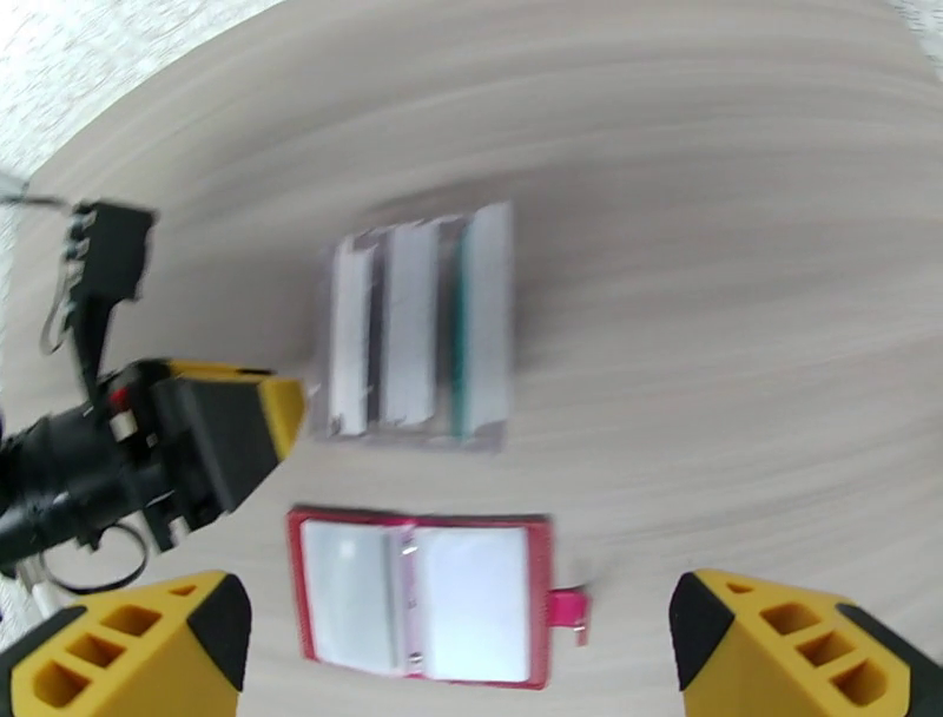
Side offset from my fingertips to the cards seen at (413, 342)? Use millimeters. It's 25 millimeters left.
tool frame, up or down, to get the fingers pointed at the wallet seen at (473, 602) It's down.
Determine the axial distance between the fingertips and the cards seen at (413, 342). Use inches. The cards seen at (413, 342): 5.1 inches.
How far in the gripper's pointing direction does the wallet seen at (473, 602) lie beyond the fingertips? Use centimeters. Estimated 10.7 centimeters.
